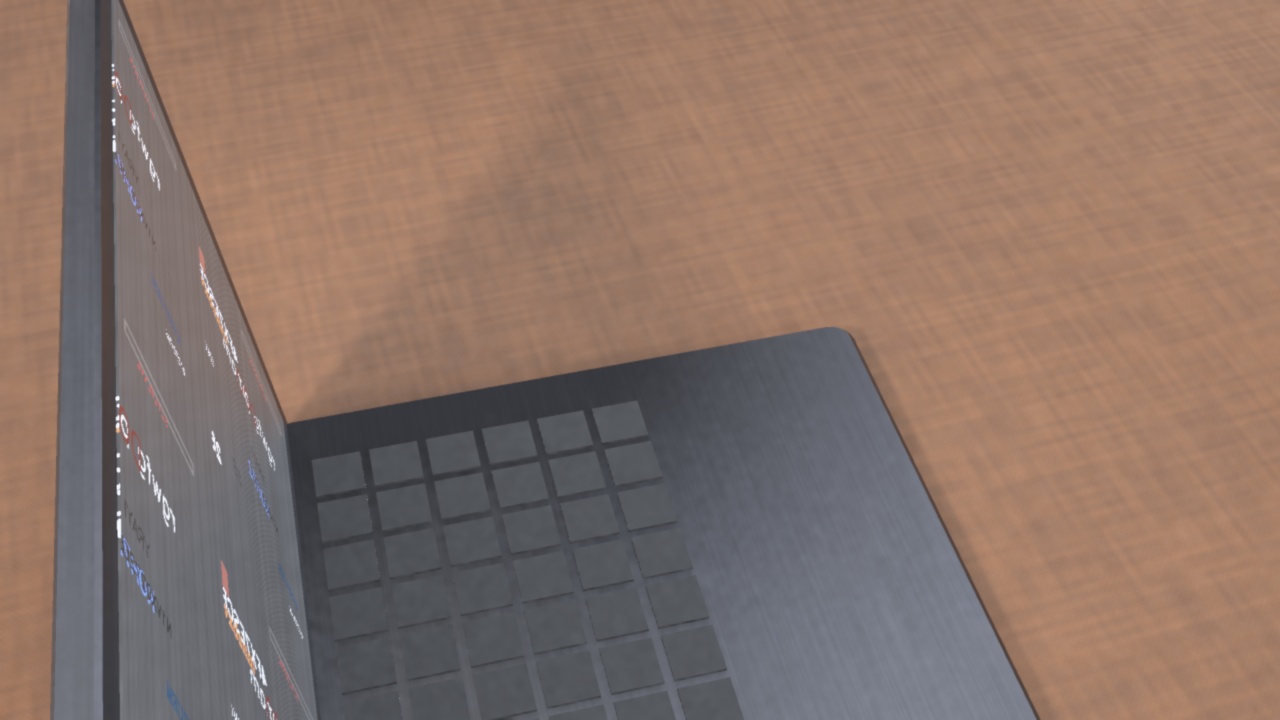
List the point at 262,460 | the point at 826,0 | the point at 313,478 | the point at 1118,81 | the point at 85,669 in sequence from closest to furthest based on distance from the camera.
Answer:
the point at 85,669 → the point at 262,460 → the point at 313,478 → the point at 1118,81 → the point at 826,0

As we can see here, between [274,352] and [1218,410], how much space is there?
1.110 ft

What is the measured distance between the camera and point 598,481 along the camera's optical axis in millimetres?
504

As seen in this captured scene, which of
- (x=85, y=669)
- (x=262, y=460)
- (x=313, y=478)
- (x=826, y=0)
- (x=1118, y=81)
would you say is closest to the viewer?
(x=85, y=669)

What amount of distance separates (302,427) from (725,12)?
312mm

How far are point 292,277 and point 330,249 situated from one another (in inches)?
0.80

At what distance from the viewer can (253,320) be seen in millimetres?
577

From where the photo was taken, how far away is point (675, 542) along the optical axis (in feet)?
1.597

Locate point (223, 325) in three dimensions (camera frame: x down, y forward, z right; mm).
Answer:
(-10, 437, -118)

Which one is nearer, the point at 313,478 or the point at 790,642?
the point at 790,642

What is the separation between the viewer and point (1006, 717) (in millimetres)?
443

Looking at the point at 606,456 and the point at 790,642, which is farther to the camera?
the point at 606,456

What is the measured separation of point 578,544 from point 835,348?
0.124 m

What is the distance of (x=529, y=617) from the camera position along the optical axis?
1.532ft

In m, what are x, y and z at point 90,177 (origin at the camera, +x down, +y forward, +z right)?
(-0.038, 0.323, -0.115)

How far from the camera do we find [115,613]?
255 mm

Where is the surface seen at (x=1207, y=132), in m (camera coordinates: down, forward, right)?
(-0.097, 0.655, 0.241)

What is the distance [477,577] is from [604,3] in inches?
13.53

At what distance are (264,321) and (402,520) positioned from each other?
0.406 feet

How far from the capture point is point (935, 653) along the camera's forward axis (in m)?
0.459

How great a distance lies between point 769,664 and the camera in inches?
17.96

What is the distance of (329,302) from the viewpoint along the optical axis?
22.97 inches
